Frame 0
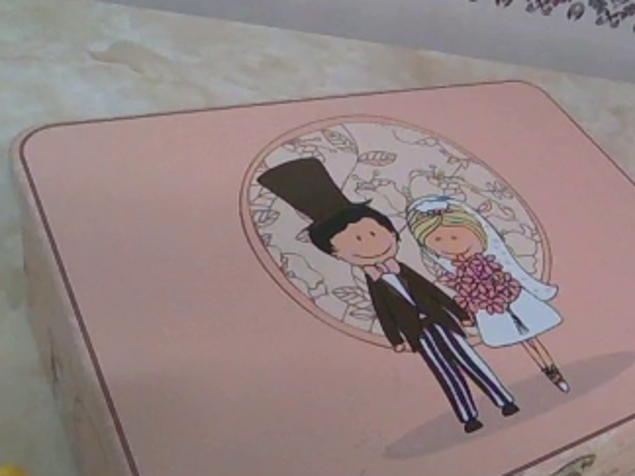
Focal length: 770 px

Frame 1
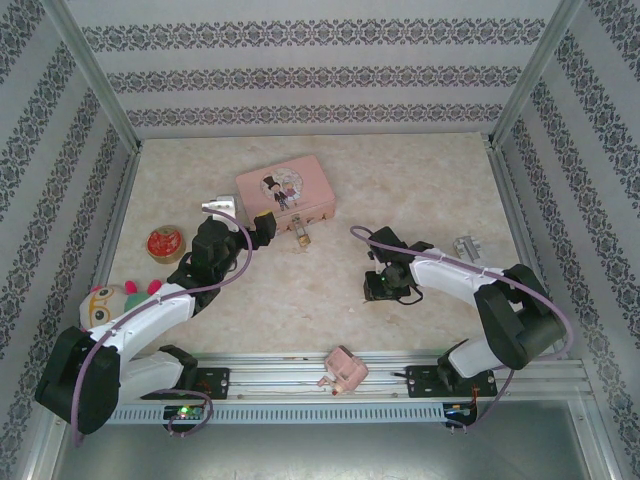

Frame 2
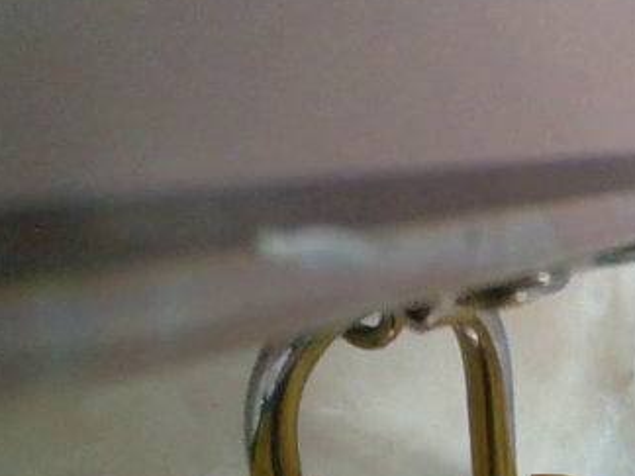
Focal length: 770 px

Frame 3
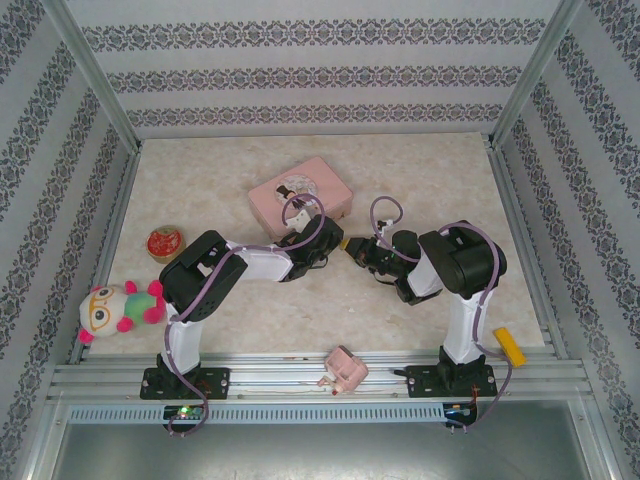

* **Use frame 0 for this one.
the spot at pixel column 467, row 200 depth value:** 29.9 cm
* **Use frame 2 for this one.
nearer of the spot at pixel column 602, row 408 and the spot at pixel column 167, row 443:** the spot at pixel column 167, row 443
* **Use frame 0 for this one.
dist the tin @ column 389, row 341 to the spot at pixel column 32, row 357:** 15.0 cm
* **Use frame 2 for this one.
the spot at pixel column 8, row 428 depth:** 9.9 cm
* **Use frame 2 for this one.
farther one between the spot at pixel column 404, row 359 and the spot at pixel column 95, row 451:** the spot at pixel column 404, row 359
